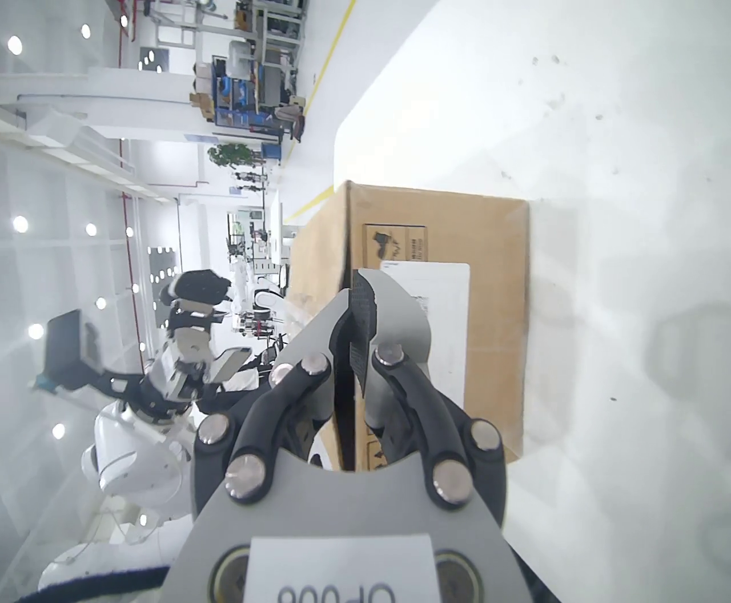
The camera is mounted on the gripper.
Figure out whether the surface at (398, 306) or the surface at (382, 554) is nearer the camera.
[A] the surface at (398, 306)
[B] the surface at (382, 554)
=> [B] the surface at (382, 554)
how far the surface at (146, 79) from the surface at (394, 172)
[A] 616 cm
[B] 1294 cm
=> [A] 616 cm
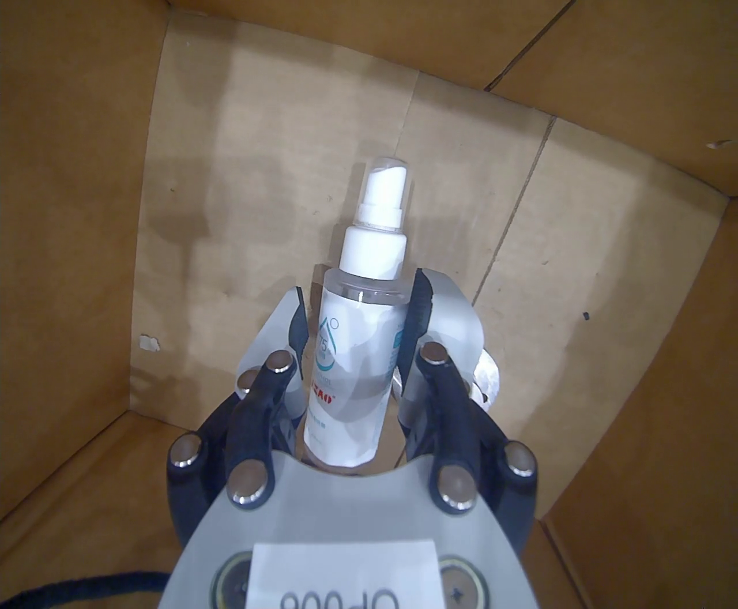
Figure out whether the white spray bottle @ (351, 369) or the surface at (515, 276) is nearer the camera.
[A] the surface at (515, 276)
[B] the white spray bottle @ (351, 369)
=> [B] the white spray bottle @ (351, 369)
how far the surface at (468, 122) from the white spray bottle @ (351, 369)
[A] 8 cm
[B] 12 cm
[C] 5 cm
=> [B] 12 cm
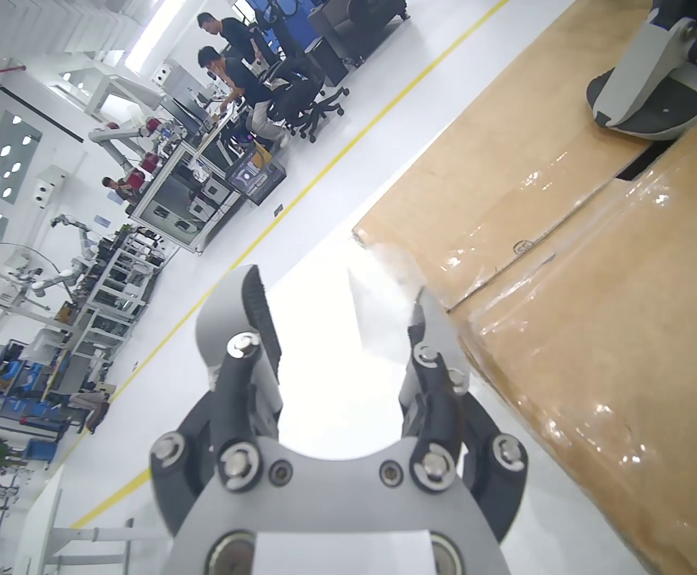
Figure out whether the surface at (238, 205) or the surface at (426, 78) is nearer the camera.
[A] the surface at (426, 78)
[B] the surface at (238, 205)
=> [A] the surface at (426, 78)
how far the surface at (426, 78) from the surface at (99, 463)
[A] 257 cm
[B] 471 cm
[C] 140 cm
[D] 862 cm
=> [B] 471 cm
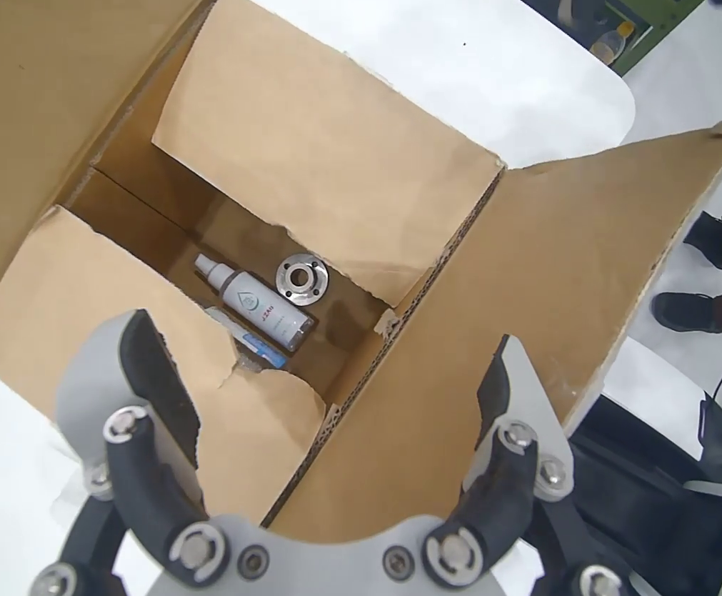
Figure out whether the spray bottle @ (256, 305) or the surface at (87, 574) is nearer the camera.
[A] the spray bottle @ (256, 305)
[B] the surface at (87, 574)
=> [B] the surface at (87, 574)
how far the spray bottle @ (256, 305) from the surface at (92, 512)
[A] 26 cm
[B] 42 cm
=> [A] 26 cm
